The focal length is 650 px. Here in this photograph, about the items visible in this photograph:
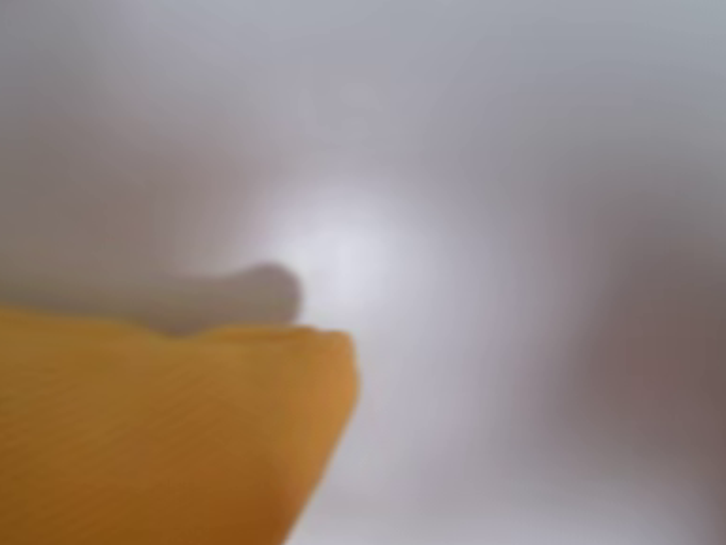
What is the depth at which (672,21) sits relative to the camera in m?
0.10

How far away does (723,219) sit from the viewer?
4.56 inches

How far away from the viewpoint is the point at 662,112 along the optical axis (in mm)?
106

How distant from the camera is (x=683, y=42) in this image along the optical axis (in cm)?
10.4

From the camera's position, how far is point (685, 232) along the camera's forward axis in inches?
4.50

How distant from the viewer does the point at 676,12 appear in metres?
0.10

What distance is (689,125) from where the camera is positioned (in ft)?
0.35
